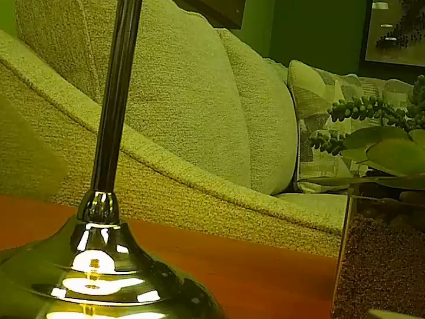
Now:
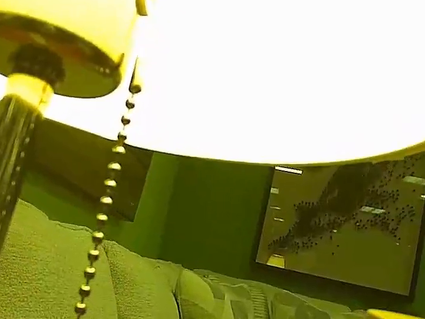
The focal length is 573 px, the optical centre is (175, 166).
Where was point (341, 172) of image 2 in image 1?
out of view
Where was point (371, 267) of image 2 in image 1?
out of view
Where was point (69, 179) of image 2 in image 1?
out of view
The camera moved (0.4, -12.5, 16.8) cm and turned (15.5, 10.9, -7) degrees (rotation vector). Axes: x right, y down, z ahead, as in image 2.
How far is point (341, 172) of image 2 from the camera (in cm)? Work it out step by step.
Same point in image 1: out of view, so can't triangulate
Estimated depth ≈ 278.3 cm
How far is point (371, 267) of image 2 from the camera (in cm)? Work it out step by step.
Same point in image 1: out of view, so can't triangulate
Estimated depth ≈ 264.2 cm
